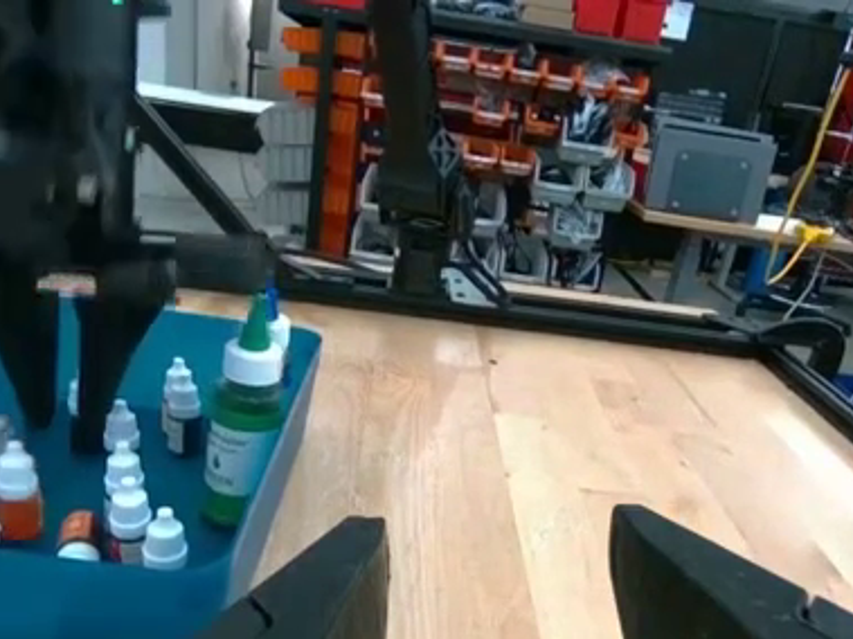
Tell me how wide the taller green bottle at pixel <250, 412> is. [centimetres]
That'd be about 3.4 cm.
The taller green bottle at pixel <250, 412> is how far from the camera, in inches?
Its depth is about 13.8 in.
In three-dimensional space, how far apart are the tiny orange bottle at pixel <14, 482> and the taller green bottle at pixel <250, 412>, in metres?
Around 0.105 m, point to point.
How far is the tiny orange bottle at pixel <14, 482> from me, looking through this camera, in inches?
Roughly 12.4 in from the viewpoint.
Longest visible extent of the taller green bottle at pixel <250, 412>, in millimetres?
I'd guess 118 mm.
